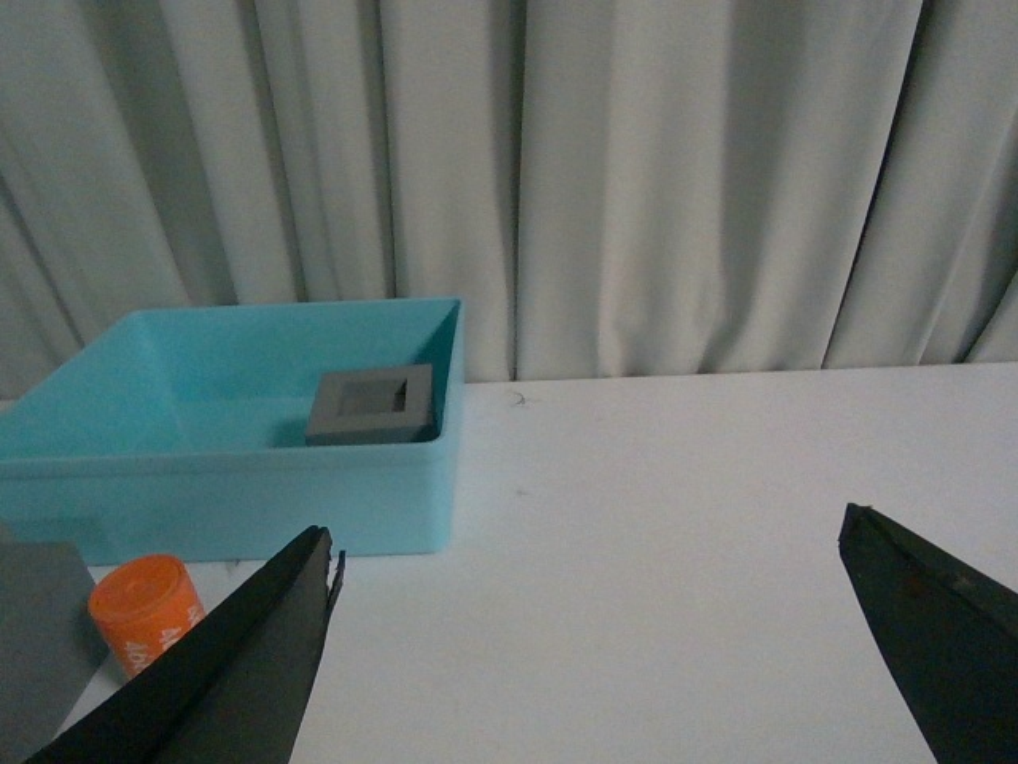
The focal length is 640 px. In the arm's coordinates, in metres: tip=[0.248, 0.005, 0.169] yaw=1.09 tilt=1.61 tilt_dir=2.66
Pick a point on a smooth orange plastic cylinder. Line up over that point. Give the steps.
Smooth orange plastic cylinder: pixel (147, 604)
Where the gripper would land: below the picture
Offset right in the picture ≈ -0.199 m
Offset up in the picture ≈ 0.152 m
Picture right, in the arm's axes = (cos(yaw), sin(yaw)) = (cos(1.09), sin(1.09)) = (0.462, 0.887)
Picture up, in the arm's axes = (-sin(yaw), cos(yaw)) = (-0.887, 0.462)
Move = offset right × picture right + offset up × picture up = -0.199 × (0.462, 0.887) + 0.152 × (-0.887, 0.462) = (-0.227, -0.106) m
Target = tip + move = (0.248, 0.005) + (-0.227, -0.106) = (0.021, -0.101) m
Distance to move = √((-0.227)² + (-0.106)²) = 0.251 m
Lined up to begin with (within 0.02 m)? 0.251 ≥ 0.02, so no
